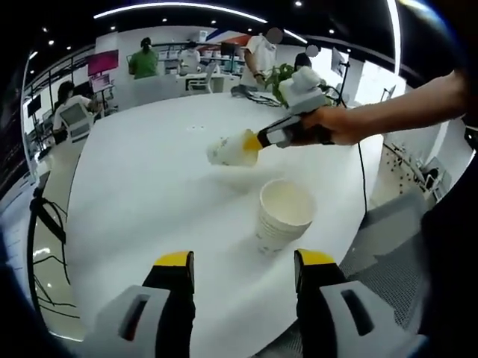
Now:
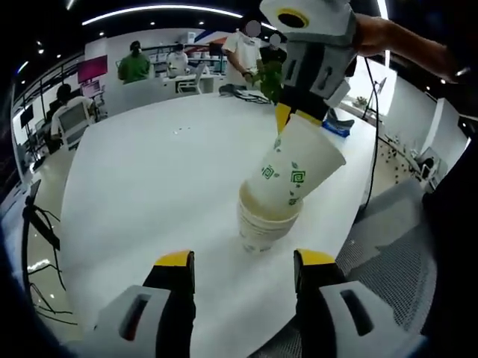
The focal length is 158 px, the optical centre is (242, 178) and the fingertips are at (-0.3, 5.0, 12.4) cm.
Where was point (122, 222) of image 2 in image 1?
[129, 219]
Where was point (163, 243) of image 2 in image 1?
[172, 242]
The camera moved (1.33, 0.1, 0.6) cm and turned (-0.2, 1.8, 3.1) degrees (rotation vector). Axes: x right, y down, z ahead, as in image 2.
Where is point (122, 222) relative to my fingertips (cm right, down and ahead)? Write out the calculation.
In image 1: (129, 219)
Lens distortion: too large to triangulate
Estimated depth ≈ 23.3 cm
Right of the camera ≈ -23.5 cm
Down from the camera ≈ 8.6 cm
Offset = (right, down, depth) - fingertips = (-23.5, 8.6, 23.3) - (-0.3, 5.0, 12.4) = (-23.2, 3.6, 10.9) cm
Between the fingers? no
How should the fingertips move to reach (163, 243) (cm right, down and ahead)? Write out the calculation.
In image 1: (172, 242)
Lens distortion: too large to triangulate
Estimated depth ≈ 22.4 cm
Right of the camera ≈ -13.1 cm
Down from the camera ≈ 10.9 cm
Offset = (right, down, depth) - fingertips = (-13.1, 10.9, 22.4) - (-0.3, 5.0, 12.4) = (-12.8, 5.9, 10.0) cm
Between the fingers? no
